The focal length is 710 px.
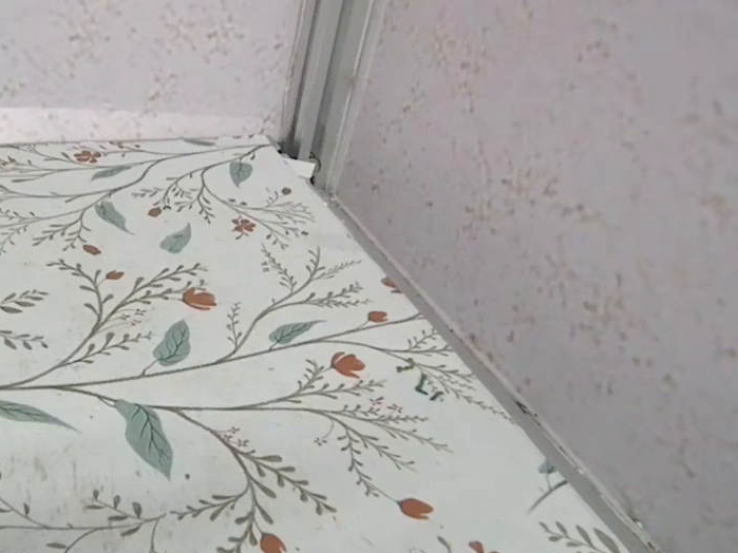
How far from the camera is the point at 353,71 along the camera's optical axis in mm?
530

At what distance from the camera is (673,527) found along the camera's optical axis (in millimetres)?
340

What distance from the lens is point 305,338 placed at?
326 millimetres

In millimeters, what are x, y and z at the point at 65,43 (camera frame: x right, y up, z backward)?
(-199, 142, -448)

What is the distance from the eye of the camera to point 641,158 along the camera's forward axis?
35.2 cm

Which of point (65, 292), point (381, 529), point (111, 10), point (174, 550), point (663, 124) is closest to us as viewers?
point (174, 550)

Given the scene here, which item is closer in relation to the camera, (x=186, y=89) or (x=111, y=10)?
(x=111, y=10)

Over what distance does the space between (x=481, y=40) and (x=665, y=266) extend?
15.8 cm

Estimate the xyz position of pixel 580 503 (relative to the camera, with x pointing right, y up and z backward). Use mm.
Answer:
(75, -81, -285)

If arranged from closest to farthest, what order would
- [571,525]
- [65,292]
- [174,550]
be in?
[174,550], [571,525], [65,292]

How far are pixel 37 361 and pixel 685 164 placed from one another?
0.901 feet

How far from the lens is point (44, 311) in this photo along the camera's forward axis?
0.291 metres

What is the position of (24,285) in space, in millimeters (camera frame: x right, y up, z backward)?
(-158, -3, -302)

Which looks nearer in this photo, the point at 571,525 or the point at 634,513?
the point at 571,525

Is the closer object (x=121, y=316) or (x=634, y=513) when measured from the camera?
(x=121, y=316)

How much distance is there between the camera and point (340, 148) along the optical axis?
1.787 feet

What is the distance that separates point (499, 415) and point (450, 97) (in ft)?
0.660

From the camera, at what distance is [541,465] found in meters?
0.297

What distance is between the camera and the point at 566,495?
0.287 m

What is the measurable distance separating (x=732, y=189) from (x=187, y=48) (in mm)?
334

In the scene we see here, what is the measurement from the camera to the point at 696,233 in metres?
0.332

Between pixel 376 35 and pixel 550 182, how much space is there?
0.178 meters
